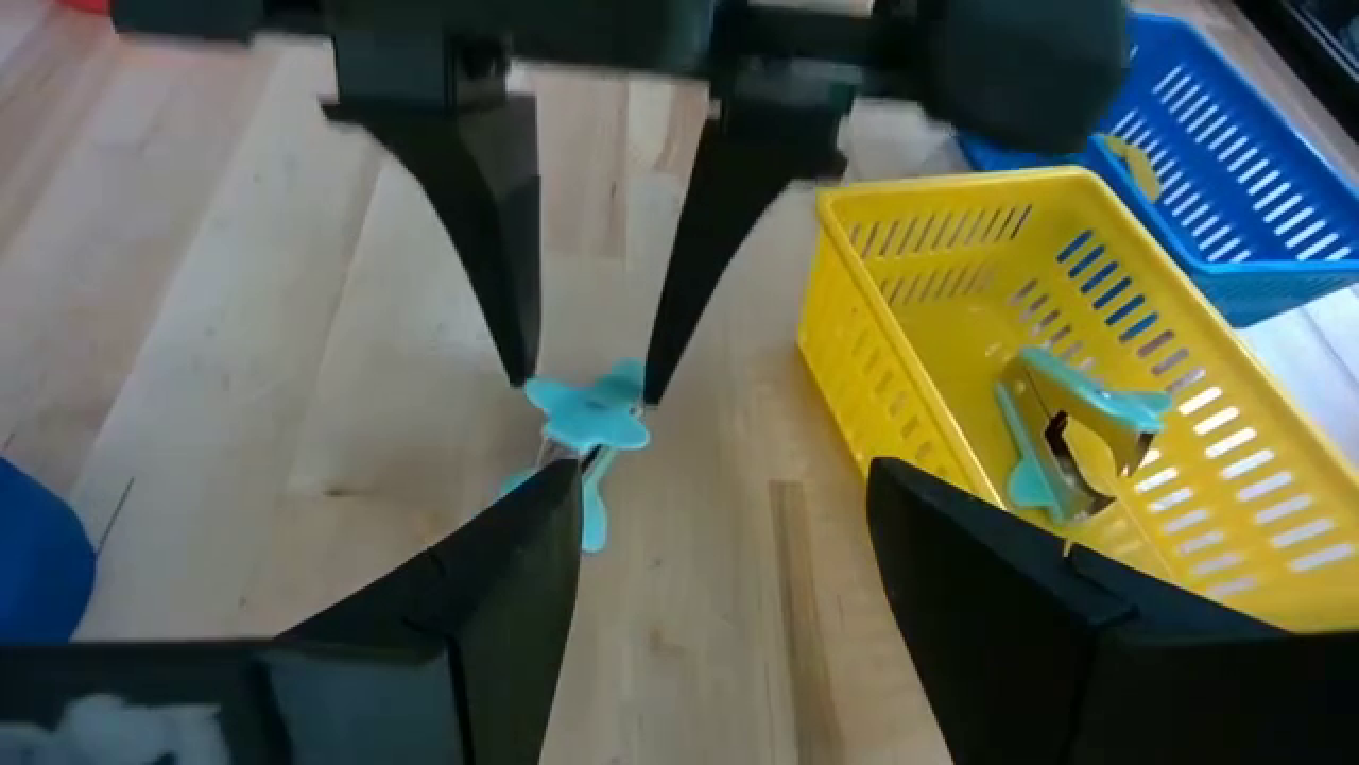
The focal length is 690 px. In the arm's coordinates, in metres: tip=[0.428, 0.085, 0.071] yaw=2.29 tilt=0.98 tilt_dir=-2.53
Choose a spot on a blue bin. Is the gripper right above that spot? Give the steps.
Blue bin: pixel (1253, 215)
Where the gripper would land: (668, 635)
Error right in the picture ≈ 0.244 m
Error up in the picture ≈ 0.173 m
Picture right, in the arm's axes = (cos(yaw), sin(yaw)) = (cos(2.29), sin(2.29)) = (-0.659, 0.752)
Picture up, in the arm's axes = (-sin(yaw), cos(yaw)) = (-0.752, -0.659)
Move = error right × picture right + error up × picture up = 0.244 × (-0.659, 0.752) + 0.173 × (-0.752, -0.659) = (-0.291, 0.069) m
New position = tip + move = (0.428, 0.085) + (-0.291, 0.069) = (0.137, 0.154) m
Distance to move = √((-0.291)² + 0.069²) = 0.299 m
Lined up (within 0.02 m)? 0.299 ≥ 0.02, so no
